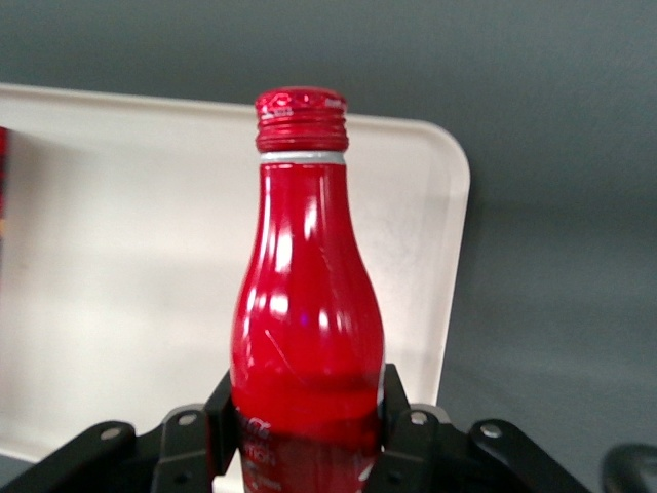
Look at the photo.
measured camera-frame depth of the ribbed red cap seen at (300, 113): 9.6 cm
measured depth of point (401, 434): 9.8 cm
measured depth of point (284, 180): 9.8 cm
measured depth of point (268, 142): 9.8 cm
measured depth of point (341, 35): 25.9 cm
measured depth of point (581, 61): 24.0 cm
